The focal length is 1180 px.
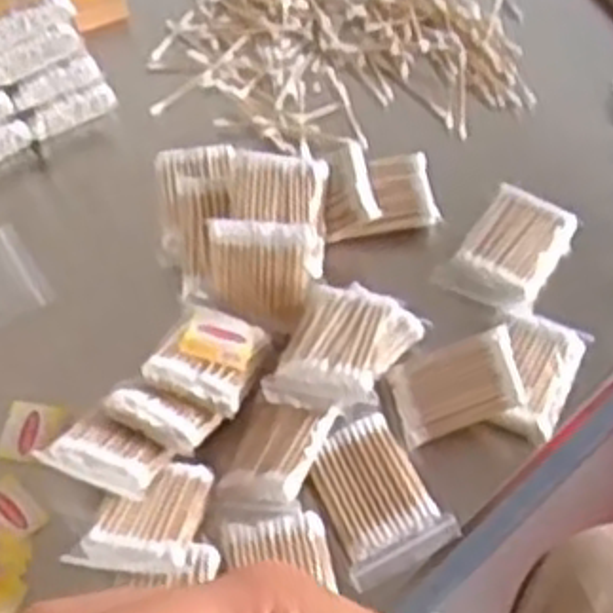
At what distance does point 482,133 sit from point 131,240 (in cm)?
25.1

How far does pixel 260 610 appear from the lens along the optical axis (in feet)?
0.805

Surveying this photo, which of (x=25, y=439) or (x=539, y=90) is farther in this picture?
(x=539, y=90)

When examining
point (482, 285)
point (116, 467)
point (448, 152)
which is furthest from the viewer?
point (448, 152)

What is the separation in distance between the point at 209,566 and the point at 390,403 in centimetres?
14.1

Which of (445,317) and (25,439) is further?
(445,317)

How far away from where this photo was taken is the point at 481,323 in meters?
0.747

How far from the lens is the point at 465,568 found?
0.879m

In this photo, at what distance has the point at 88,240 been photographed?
2.706 ft

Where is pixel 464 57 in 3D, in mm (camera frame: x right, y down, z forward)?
(112, -174, 846)

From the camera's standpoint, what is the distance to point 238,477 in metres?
0.655

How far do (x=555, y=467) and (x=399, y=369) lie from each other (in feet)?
0.965

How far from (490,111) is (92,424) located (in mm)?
359

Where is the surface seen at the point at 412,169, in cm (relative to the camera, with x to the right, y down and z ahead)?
(6.9, -8.8, 77.3)

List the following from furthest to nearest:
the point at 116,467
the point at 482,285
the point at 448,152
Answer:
the point at 448,152 → the point at 482,285 → the point at 116,467

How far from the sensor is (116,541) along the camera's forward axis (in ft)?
2.016

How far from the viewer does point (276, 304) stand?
71.0 centimetres

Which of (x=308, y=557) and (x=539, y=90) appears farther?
(x=539, y=90)

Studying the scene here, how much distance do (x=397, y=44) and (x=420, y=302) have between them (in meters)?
0.196

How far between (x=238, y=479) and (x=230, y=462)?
0.028 meters

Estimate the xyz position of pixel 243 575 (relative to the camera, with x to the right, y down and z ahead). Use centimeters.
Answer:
(-1.3, 5.8, 25.1)

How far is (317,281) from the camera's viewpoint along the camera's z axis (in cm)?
72.2

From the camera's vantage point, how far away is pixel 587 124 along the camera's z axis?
832 millimetres
